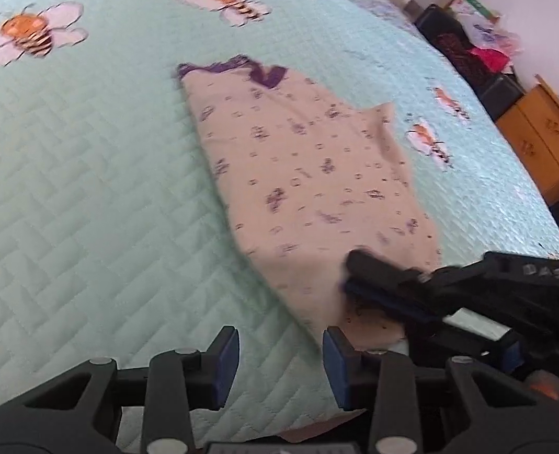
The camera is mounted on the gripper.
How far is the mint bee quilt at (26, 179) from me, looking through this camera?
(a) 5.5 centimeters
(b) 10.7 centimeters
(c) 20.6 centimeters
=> c
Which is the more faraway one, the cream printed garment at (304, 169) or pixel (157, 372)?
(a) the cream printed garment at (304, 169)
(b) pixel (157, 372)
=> a
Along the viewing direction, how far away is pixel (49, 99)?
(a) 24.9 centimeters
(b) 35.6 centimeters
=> a
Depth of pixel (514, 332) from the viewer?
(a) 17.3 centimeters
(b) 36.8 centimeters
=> a
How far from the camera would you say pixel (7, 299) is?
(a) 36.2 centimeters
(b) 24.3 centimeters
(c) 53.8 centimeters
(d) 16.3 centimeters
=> d
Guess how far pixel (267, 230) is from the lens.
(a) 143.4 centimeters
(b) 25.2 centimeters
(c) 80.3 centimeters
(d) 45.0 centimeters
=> b
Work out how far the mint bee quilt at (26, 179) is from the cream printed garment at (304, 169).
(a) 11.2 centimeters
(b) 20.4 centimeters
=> b
